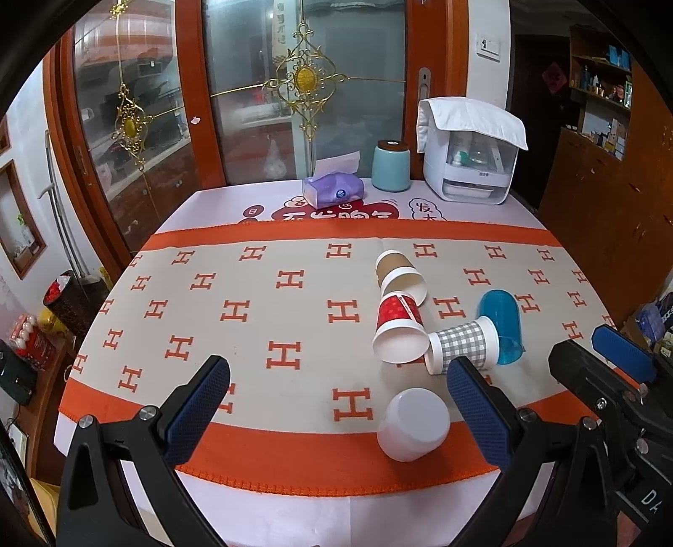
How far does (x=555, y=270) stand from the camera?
0.45 m

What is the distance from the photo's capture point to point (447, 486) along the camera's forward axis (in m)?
0.20

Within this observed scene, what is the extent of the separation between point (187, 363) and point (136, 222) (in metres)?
1.40

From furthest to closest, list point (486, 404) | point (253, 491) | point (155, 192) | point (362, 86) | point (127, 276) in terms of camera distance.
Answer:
point (155, 192) → point (362, 86) → point (127, 276) → point (253, 491) → point (486, 404)

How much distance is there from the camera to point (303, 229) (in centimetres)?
55.2

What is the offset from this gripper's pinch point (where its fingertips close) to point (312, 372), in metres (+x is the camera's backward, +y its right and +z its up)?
(-0.189, -0.029, -0.077)

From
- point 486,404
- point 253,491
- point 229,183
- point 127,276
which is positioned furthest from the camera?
point 229,183

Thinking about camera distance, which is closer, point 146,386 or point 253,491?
point 253,491

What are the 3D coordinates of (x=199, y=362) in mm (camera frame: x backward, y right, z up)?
(-325, -196, -111)

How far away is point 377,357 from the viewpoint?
333 mm

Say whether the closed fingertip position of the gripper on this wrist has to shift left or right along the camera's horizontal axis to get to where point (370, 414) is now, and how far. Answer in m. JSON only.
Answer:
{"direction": "right", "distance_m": 0.042}

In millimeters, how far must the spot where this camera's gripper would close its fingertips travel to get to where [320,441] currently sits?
189

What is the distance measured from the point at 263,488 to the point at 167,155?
1.07 m

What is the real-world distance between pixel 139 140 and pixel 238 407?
100.4 cm

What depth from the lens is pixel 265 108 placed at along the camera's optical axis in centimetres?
63.2

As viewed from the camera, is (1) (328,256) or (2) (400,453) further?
(1) (328,256)

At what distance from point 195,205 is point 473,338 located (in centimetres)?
78.6

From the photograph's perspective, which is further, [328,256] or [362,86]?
[362,86]

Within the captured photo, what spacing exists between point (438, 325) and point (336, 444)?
0.739 feet

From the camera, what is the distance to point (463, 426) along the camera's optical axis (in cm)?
25.3

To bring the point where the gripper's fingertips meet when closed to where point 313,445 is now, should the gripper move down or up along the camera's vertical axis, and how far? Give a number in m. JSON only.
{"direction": "down", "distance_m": 0.146}

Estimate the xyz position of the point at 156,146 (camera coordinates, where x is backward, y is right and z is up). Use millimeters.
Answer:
(-697, -673, 522)

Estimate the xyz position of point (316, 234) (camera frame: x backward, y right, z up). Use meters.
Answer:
(-0.539, -0.039, 0.108)

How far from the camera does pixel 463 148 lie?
0.55 metres

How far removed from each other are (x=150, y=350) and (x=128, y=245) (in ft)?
3.49

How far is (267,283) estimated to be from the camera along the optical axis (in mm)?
436

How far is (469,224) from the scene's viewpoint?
56.7cm
